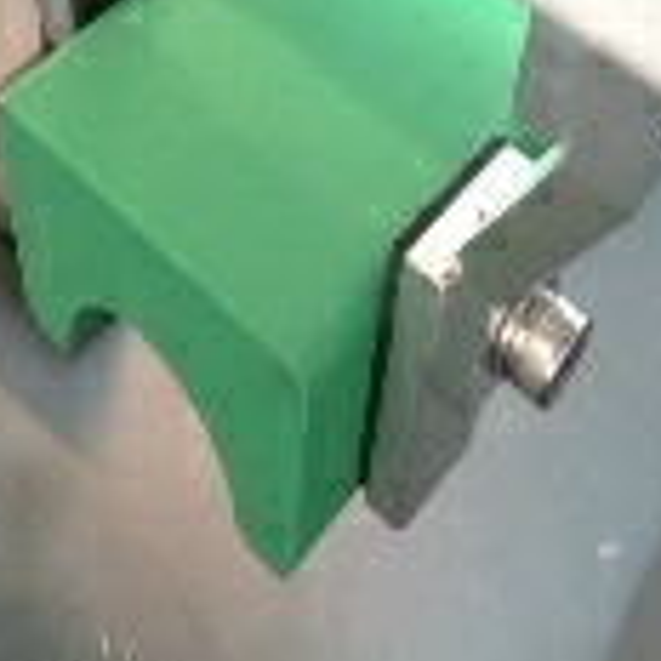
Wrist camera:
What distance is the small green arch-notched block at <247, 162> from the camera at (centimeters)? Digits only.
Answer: 12
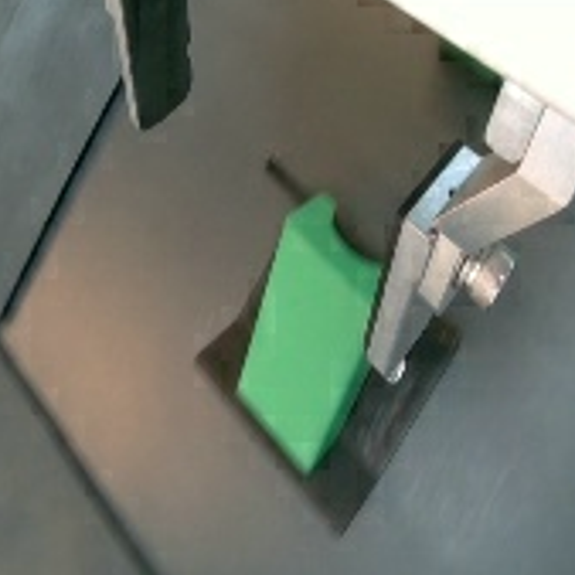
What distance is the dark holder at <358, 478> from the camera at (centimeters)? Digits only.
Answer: 32
